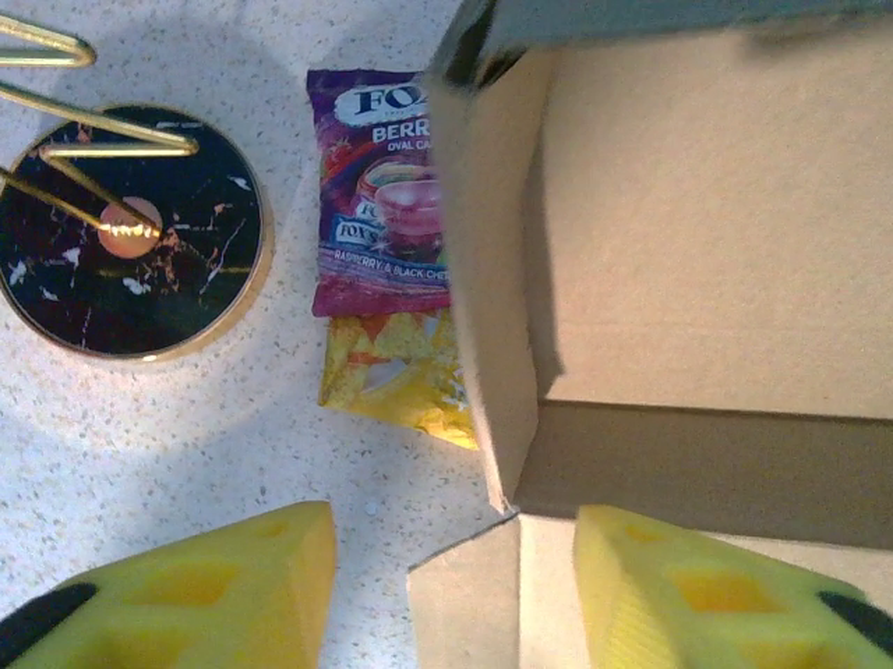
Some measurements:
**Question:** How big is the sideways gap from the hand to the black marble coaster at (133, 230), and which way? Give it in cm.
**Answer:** left: 19 cm

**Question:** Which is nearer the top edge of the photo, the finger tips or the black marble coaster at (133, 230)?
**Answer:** the black marble coaster at (133, 230)

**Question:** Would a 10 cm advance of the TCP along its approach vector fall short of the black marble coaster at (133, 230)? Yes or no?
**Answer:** yes

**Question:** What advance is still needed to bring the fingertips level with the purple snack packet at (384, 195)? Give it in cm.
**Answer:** 24 cm

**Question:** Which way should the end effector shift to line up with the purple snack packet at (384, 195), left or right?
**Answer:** left

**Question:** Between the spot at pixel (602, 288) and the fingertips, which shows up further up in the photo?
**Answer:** the spot at pixel (602, 288)

